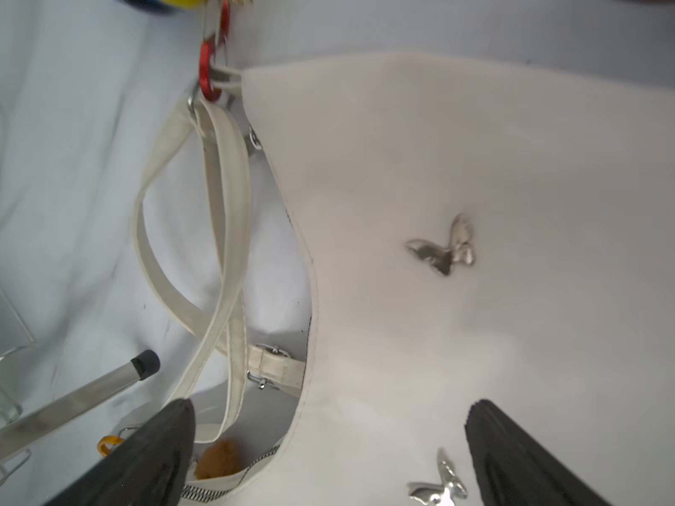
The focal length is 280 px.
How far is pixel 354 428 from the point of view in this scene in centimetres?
14.8

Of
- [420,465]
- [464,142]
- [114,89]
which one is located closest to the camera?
[464,142]

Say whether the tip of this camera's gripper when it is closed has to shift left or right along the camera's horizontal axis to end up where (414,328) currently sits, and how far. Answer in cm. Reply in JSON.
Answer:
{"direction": "right", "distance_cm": 3.8}

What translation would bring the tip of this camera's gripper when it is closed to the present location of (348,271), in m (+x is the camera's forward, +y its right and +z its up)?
(0.046, 0.007, 0.042)

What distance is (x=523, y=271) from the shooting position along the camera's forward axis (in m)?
0.124

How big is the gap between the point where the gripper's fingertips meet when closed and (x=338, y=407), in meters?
0.058

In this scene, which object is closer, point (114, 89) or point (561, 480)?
point (561, 480)

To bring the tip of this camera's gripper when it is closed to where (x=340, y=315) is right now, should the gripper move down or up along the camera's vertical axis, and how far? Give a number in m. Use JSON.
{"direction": "up", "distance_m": 0.021}

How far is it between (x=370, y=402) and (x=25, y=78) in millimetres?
288

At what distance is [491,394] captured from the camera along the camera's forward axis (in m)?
0.135

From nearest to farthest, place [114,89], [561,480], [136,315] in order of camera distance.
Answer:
[561,480] < [114,89] < [136,315]

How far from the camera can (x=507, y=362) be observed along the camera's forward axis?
13.2 centimetres

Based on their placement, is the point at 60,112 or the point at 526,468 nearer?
the point at 526,468

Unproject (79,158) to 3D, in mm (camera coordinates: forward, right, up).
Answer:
(180, -168, 58)

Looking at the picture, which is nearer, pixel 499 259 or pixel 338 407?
pixel 499 259

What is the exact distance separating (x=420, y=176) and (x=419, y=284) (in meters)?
0.047

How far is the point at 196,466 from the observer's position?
0.168 meters

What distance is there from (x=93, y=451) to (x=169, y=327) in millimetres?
134

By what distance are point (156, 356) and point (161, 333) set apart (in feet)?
0.055

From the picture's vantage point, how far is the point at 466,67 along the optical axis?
122 millimetres

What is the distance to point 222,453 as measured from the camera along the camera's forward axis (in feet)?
0.570

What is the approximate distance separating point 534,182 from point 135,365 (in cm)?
23.8

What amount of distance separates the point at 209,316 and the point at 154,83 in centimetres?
13.0

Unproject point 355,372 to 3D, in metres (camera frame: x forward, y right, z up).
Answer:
(0.145, 0.009, -0.057)

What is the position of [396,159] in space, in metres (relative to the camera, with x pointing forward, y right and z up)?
(0.130, 0.027, 0.040)

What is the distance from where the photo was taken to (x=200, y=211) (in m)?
0.165

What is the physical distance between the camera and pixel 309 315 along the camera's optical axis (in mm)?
157
